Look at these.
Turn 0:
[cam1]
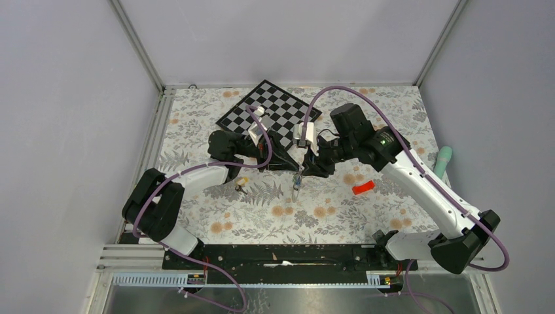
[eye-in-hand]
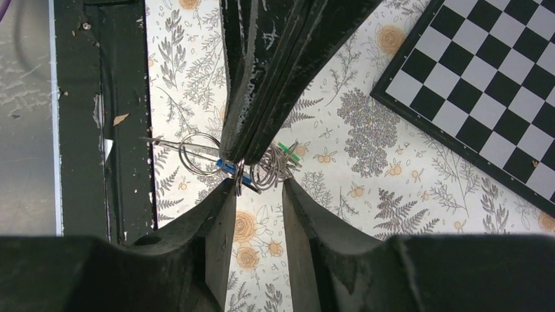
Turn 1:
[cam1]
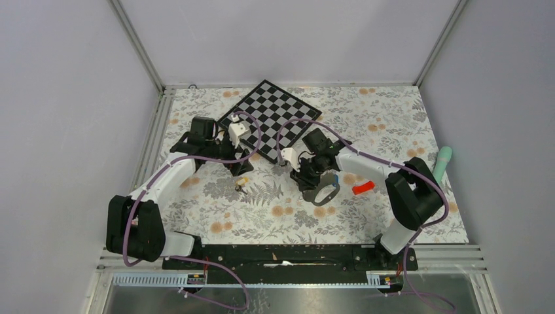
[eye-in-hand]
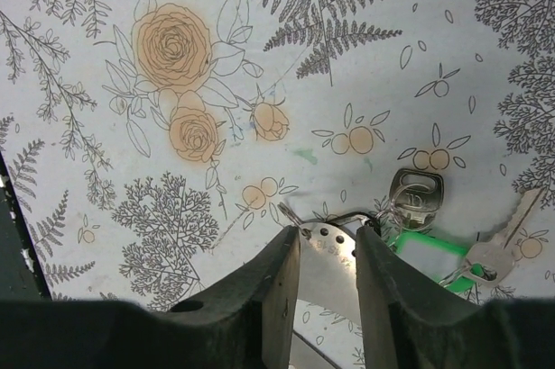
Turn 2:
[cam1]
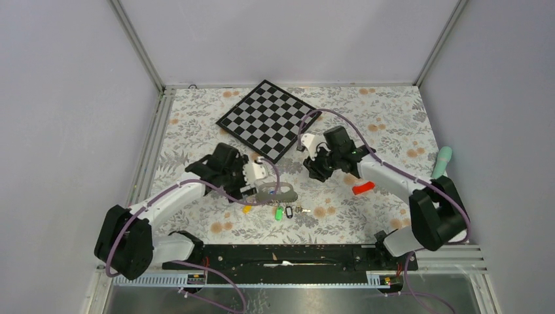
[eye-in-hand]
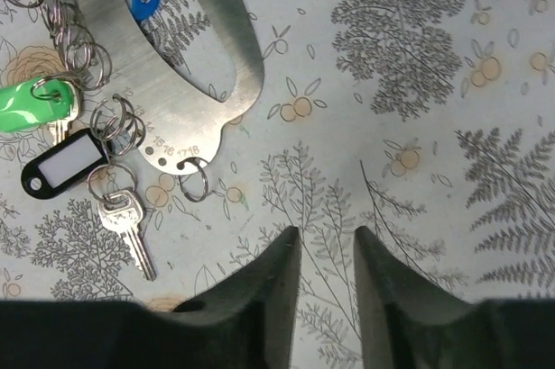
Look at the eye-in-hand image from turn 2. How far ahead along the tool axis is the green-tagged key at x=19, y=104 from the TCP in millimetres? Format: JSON {"answer_mm": 74}
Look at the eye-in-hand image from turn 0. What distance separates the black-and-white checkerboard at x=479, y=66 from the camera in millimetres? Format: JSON {"answer_mm": 392}
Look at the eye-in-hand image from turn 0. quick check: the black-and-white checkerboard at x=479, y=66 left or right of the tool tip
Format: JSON {"answer": "right"}
